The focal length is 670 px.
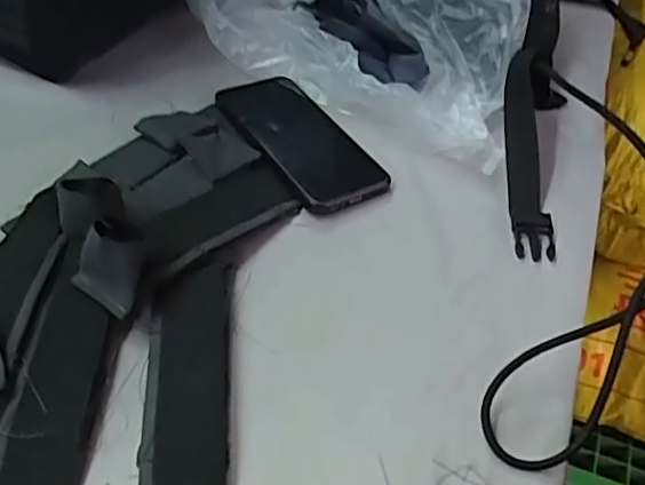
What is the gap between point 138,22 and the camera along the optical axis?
0.580m

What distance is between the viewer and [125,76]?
57.7cm

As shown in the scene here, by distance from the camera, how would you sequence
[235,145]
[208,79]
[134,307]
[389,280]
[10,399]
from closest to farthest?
[10,399] → [134,307] → [389,280] → [235,145] → [208,79]

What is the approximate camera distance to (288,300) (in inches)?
17.74

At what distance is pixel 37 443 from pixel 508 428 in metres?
0.269

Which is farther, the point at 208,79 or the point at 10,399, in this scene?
the point at 208,79

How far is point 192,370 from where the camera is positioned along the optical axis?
15.72 inches

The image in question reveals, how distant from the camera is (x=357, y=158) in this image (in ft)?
1.785

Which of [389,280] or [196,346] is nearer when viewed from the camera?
[196,346]

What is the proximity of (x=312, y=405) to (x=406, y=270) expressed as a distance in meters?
0.129

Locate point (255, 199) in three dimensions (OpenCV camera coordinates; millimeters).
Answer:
(-50, -32, 500)

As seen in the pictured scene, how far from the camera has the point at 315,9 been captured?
0.649 metres

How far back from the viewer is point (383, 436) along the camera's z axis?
38.8cm

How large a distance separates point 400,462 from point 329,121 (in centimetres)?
30.0

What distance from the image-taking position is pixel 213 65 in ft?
1.960

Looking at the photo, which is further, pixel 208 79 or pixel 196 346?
pixel 208 79

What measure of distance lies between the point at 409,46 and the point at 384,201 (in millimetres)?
182

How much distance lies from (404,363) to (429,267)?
8.2 centimetres

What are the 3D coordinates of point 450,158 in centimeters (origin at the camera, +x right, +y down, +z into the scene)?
(10.4, -6.8, 54.3)

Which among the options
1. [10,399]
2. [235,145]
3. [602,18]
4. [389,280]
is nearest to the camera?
[10,399]

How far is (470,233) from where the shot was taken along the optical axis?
19.90 inches

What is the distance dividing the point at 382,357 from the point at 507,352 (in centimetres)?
8.3

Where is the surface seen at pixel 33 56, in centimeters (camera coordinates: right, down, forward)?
(-24.6, -15.9, 57.1)
